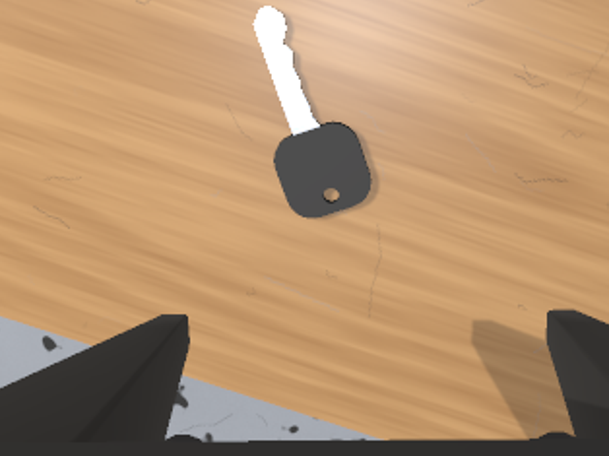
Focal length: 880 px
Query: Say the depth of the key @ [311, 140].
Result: It's roughly 8.5in from the lens.
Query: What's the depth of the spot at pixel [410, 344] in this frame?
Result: I'd estimate 9.2in.
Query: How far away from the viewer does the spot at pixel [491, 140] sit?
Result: Close to 8.5in.
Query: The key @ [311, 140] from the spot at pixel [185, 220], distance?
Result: Roughly 1.6in in a straight line.
